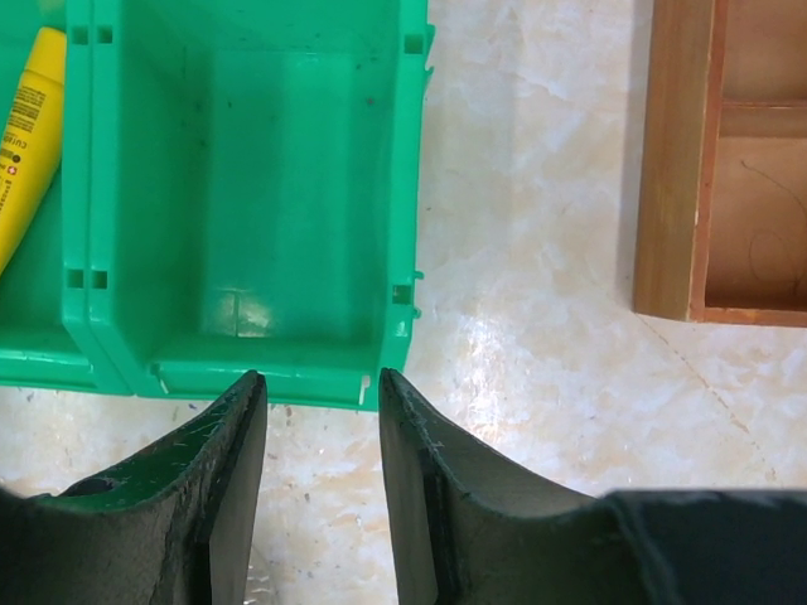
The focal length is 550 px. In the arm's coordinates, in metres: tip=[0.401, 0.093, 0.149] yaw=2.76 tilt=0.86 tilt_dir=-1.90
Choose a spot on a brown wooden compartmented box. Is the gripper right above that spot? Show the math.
Brown wooden compartmented box: at (754, 223)
Spot straight below the gripper: (341, 348)
Error right in the image ~ 0.199 m
Error up in the image ~ 0.060 m
Image right, in the arm's axes = (cos(yaw), sin(yaw)) = (cos(2.76), sin(2.76)) = (-0.928, 0.372)
Image up, in the arm's axes = (-sin(yaw), cos(yaw)) = (-0.372, -0.928)
Move = error right * image right + error up * image up = 0.199 * (-0.928, 0.372) + 0.060 * (-0.372, -0.928) = (-0.207, 0.018) m
Target = tip + move = (0.401, 0.093) + (-0.207, 0.018) = (0.194, 0.111) m
Distance to move = sqrt((-0.207)**2 + 0.018**2) = 0.208 m
Lined up (within 0.02 m)? 0.208 >= 0.02, so no
